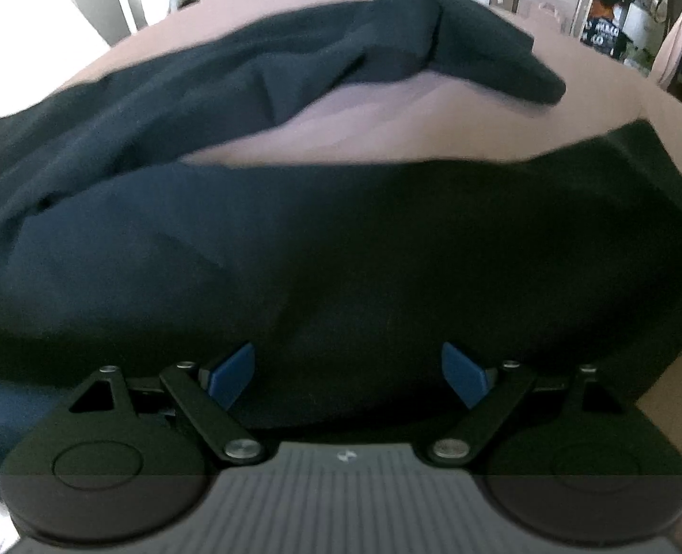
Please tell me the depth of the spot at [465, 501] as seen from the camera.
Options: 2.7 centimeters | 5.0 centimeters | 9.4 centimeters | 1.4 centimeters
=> 5.0 centimeters
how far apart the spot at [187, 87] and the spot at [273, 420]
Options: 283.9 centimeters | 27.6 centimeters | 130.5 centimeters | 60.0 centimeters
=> 27.6 centimeters
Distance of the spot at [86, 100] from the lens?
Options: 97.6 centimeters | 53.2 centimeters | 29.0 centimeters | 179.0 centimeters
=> 29.0 centimeters
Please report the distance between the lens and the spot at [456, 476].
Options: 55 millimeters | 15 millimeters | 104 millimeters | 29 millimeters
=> 55 millimeters
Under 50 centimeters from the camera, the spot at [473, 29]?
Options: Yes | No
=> Yes
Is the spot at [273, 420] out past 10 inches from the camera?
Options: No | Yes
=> No
